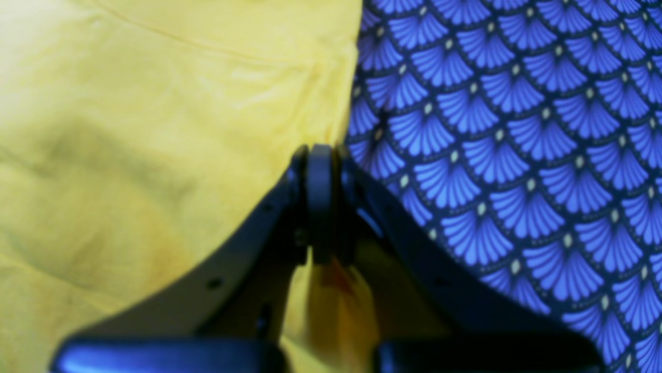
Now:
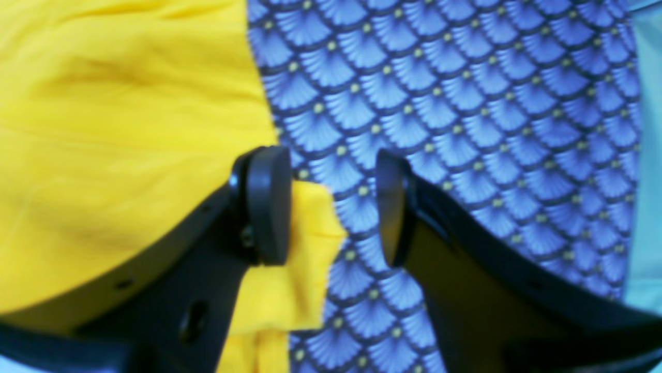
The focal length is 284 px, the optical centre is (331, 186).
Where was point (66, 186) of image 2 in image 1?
out of view
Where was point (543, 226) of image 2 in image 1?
out of view
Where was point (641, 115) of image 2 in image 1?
out of view
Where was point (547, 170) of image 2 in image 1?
out of view
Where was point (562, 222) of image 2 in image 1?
out of view
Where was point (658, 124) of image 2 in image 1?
out of view
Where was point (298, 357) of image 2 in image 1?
out of view
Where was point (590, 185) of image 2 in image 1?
out of view
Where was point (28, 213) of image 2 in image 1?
out of view
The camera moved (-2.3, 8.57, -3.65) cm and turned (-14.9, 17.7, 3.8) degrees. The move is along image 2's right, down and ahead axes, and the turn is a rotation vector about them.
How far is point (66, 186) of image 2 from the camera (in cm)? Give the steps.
Same point in image 1: out of view, so can't triangulate
Estimated depth ≈ 12.9 cm
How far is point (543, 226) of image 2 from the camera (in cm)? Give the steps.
Same point in image 1: out of view, so can't triangulate
Estimated depth ≈ 20.3 cm
